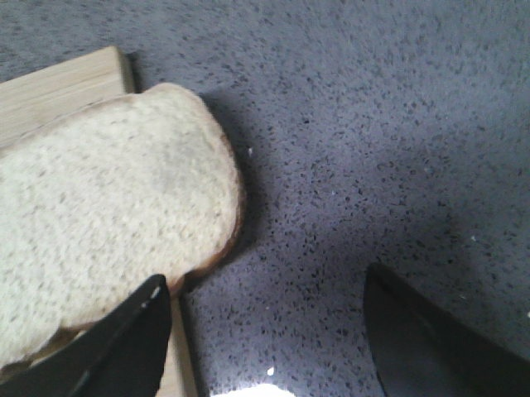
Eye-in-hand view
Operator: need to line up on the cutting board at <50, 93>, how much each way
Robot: Left by 5.2 inches, up by 1.5 inches
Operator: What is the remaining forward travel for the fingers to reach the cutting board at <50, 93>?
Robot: About 6.0 inches
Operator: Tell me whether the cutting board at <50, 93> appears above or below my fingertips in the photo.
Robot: Above
